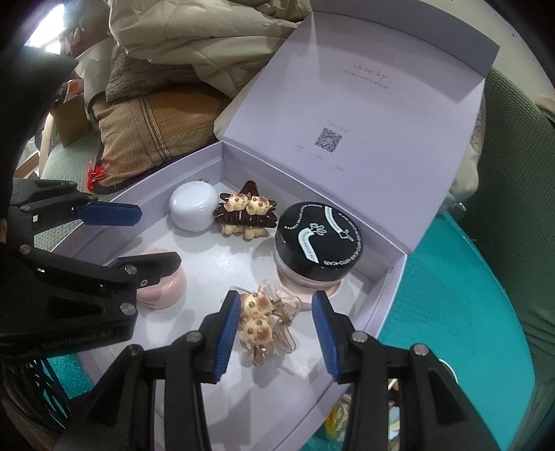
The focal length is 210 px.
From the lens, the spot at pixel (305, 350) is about 15.2 centimetres away.
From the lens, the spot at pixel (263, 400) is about 12.5 centimetres away.
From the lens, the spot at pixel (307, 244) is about 14.2 centimetres away.
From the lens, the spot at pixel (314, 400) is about 11.5 centimetres away.
